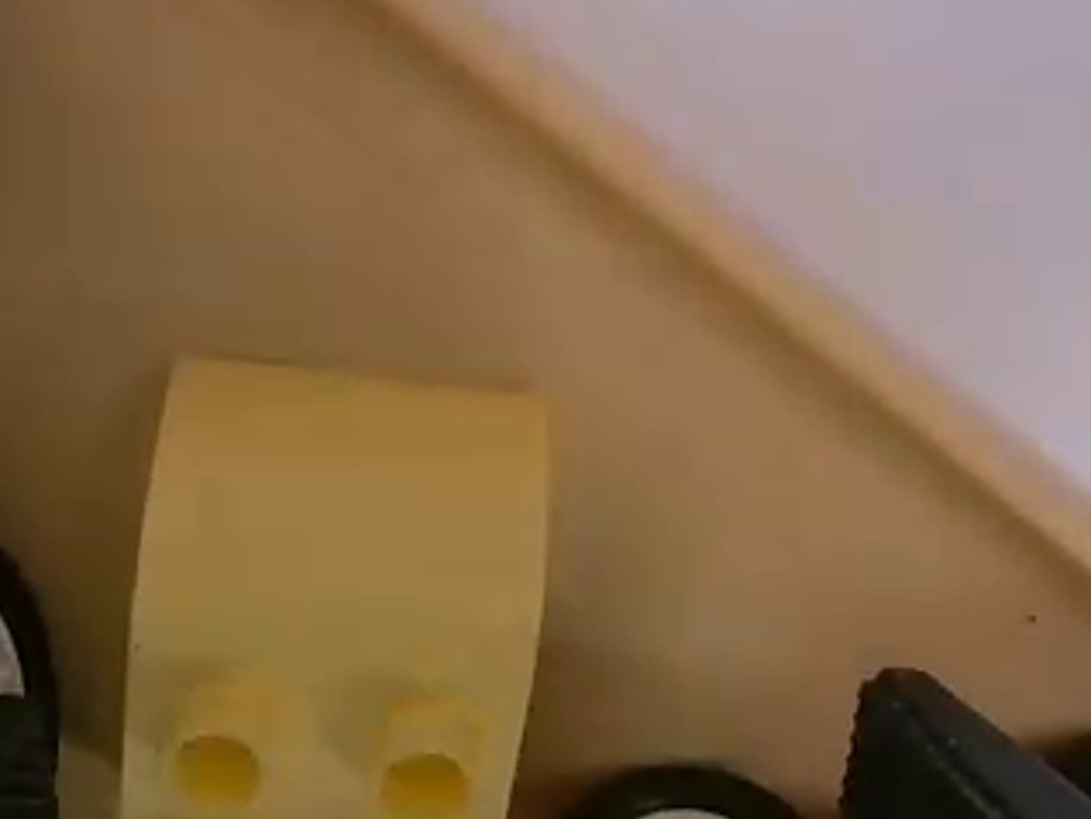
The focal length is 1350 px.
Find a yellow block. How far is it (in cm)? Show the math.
Location: (342, 590)
Edge pixels: (129, 653), (528, 699)
Size in the image = √((528 - 129)² + (699 - 653)²) = 402 px
Physical size ≈ 3.2 cm
Distance = focal length × physical size / size in the image = 1350 × 3.2 / 402 = 10.7 cm
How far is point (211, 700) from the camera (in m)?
0.107
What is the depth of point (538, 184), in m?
0.112
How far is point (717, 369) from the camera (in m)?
0.119
